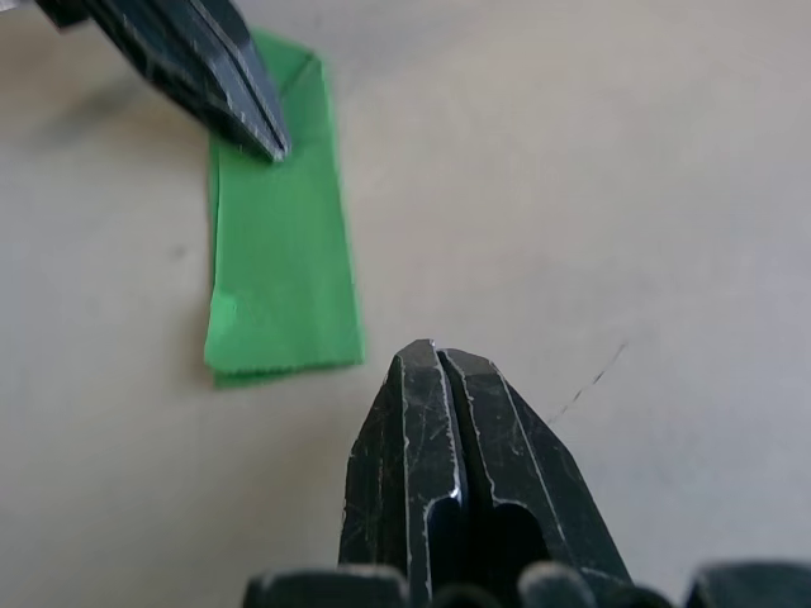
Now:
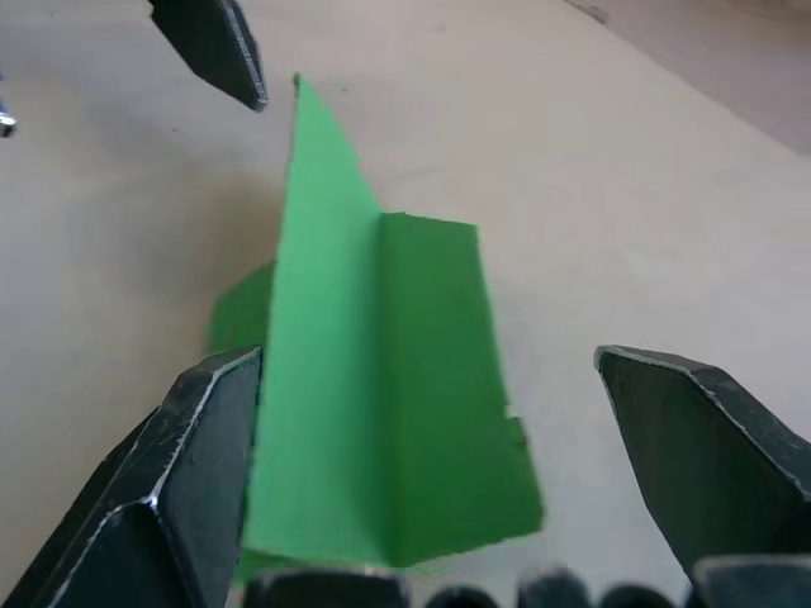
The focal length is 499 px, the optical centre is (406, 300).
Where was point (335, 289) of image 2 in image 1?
moved
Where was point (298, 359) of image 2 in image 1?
moved
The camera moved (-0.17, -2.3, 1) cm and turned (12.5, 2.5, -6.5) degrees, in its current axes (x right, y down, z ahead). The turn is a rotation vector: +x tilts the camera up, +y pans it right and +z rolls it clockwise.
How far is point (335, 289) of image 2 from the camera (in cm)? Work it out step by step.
In image 1: it moved, so can't triangulate
Estimated depth: about 11.9 cm
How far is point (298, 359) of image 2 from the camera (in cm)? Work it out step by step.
In image 1: it moved, so can't triangulate
Estimated depth: about 9.7 cm
